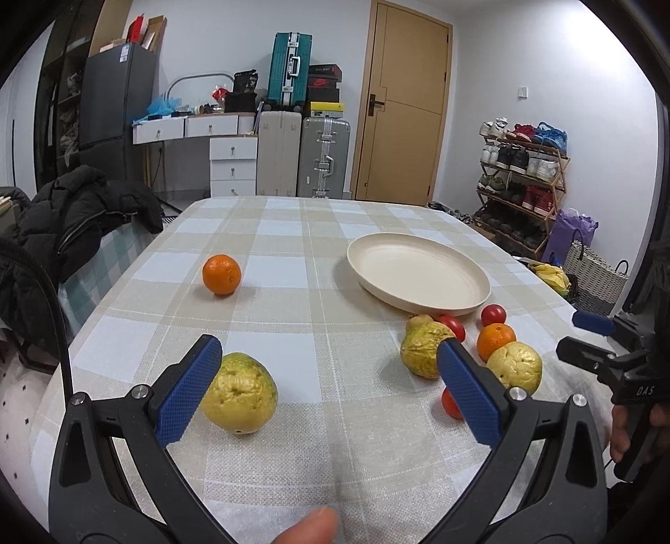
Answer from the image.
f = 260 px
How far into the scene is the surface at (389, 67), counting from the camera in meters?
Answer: 2.40m.
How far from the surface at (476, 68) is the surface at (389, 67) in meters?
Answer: The distance is about 1.16m.
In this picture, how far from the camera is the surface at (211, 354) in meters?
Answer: It's roughly 0.10m from the lens.
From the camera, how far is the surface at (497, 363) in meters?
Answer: Approximately 0.16m.
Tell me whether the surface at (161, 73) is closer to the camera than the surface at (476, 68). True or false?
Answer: true
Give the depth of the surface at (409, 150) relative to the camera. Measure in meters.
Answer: It's roughly 2.97m from the lens.
